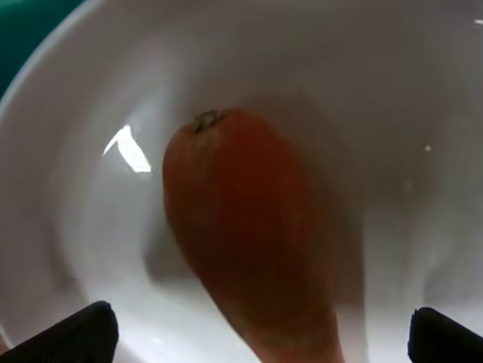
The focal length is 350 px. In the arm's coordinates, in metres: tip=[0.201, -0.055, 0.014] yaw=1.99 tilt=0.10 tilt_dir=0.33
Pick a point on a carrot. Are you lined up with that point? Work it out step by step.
Carrot: at (253, 250)
Where the gripper would land: (260, 313)
Offset right in the picture ~ -0.002 m
Offset up in the picture ~ 0.021 m
Picture right, in the arm's axes = (cos(yaw), sin(yaw)) = (cos(1.99), sin(1.99)) = (-0.407, 0.913)
Picture up, in the arm's axes = (-sin(yaw), cos(yaw)) = (-0.913, -0.407)
Move = offset right * picture right + offset up * picture up = -0.002 * (-0.407, 0.913) + 0.021 * (-0.913, -0.407) = (-0.018, -0.010) m
Goal = tip + move = (0.201, -0.055) + (-0.018, -0.010) = (0.183, -0.065) m
Length of the move = sqrt((-0.018)**2 + (-0.010)**2) = 0.021 m
Lined up (within 0.02 m)? 0.021 >= 0.02, so no
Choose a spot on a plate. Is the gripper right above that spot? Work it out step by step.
Plate: at (480, 163)
Where the gripper would land: (260, 313)
Offset right in the picture ~ 0.055 m
Offset up in the picture ~ 0.040 m
Picture right, in the arm's axes = (cos(yaw), sin(yaw)) = (cos(1.99), sin(1.99)) = (-0.407, 0.913)
Picture up, in the arm's axes = (-sin(yaw), cos(yaw)) = (-0.913, -0.407)
Move = offset right * picture right + offset up * picture up = 0.055 * (-0.407, 0.913) + 0.040 * (-0.913, -0.407) = (-0.059, 0.034) m
Goal = tip + move = (0.201, -0.055) + (-0.059, 0.034) = (0.142, -0.021) m
Length of the move = sqrt((-0.059)**2 + 0.034**2) = 0.068 m
Lined up (within 0.02 m)? 0.068 >= 0.02, so no
